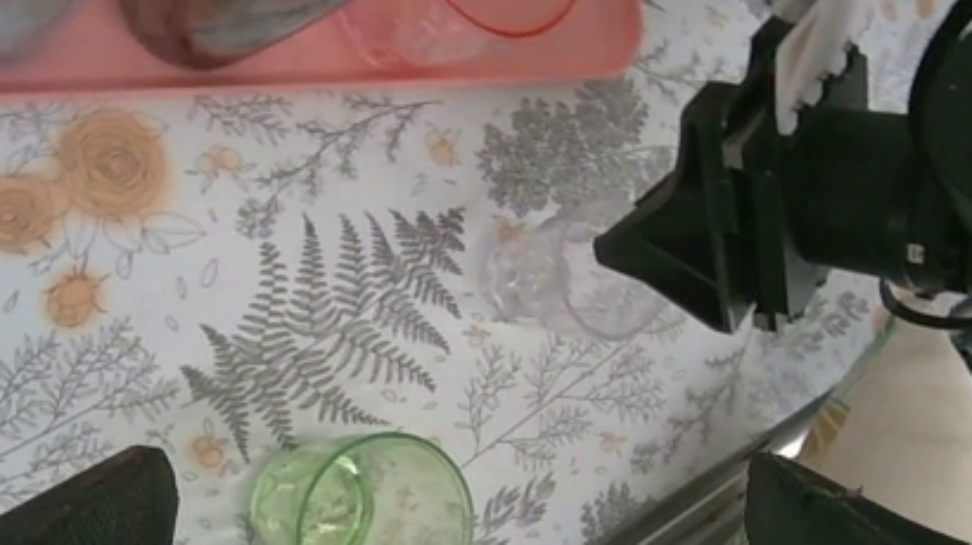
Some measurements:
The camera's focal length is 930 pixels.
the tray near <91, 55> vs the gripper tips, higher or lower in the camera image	Higher.
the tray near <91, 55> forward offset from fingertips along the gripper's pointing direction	24.0 cm.
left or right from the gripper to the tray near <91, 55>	Left.
